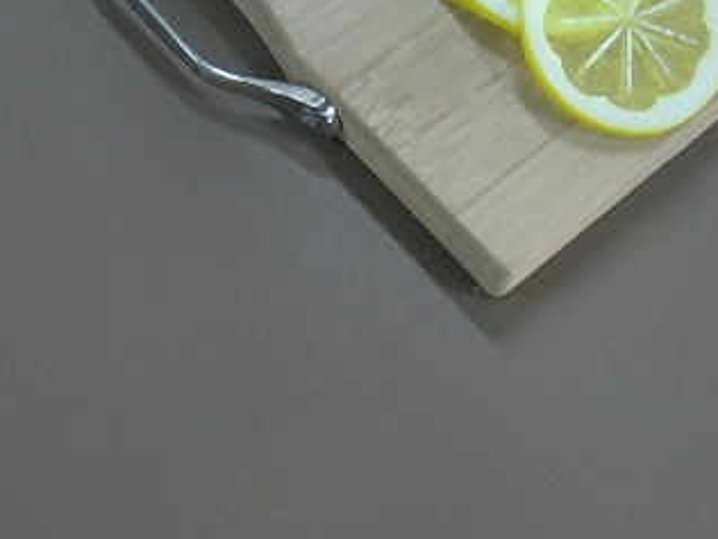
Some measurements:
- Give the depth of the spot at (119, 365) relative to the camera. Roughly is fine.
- 26 cm
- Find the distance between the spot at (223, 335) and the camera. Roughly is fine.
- 26 cm
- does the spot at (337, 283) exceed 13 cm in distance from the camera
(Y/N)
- Y
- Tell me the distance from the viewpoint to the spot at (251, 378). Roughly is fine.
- 26 cm
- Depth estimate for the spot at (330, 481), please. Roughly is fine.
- 25 cm
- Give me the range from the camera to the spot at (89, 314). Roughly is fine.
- 26 cm
